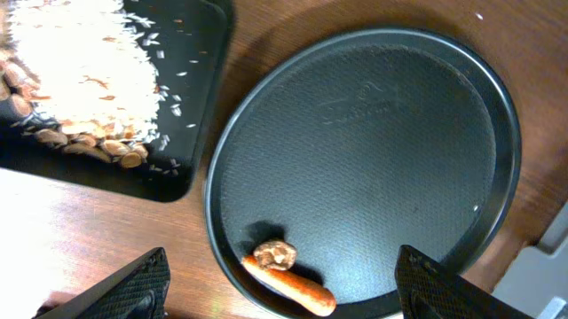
What distance is the surface at (412, 256) from the camera at?
A) 16.7 centimetres
B) 8.5 centimetres
C) 4.3 centimetres
B

Please give distance of the surface at (469, 81) from the surface at (86, 245).
A) 97.1 centimetres
B) 44.7 centimetres
B

So how far away from us is the surface at (183, 229) in this picture?
A) 18.9 centimetres
B) 31.6 centimetres
B

Guess how far the surface at (142, 225) is from the lens.
A) 53.9 centimetres
B) 17.5 centimetres
C) 30.7 centimetres
C

Now find how far the surface at (183, 229) is from the surface at (187, 113).
A) 6.0 centimetres
B) 13.0 centimetres
B

How far into the scene is the surface at (469, 81), counting from the camera?
A) 66.9 centimetres
B) 30.8 centimetres
B

Using depth, how far is the surface at (412, 256) from the surface at (131, 143)?
A) 13.9 centimetres
B) 3.8 centimetres
C) 7.3 centimetres
D) 26.5 centimetres
D

